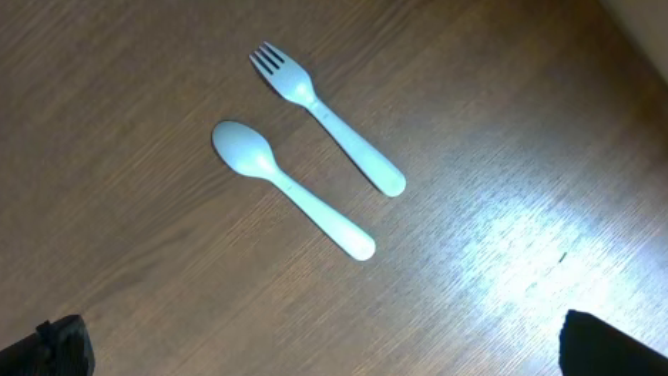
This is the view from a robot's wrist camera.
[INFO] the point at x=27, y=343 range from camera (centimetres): 8
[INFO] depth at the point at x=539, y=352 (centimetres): 42
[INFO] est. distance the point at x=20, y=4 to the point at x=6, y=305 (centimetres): 23
